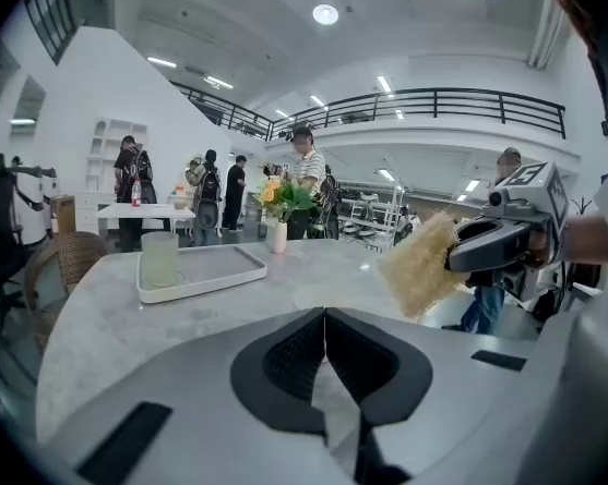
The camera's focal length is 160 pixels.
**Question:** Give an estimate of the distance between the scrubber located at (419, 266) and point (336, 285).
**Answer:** 35.4 centimeters.

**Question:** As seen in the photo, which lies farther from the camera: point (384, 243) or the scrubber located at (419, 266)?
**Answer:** Point (384, 243).

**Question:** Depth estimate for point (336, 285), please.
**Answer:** 47.2 centimeters.

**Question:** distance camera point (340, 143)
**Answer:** 324.1 centimeters.

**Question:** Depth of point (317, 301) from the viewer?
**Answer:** 38.2 centimeters.

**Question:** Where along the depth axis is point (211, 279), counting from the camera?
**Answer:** 38.1 centimeters.

